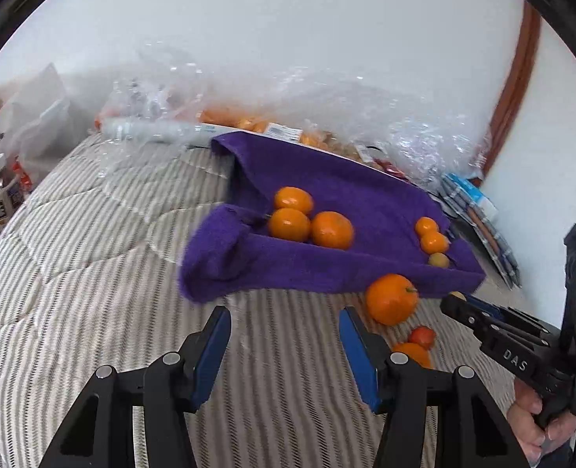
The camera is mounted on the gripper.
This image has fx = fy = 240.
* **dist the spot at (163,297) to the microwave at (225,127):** not visible
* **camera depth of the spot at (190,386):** 0.061 m
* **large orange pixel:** (392,299)
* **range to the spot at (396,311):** 0.162 m
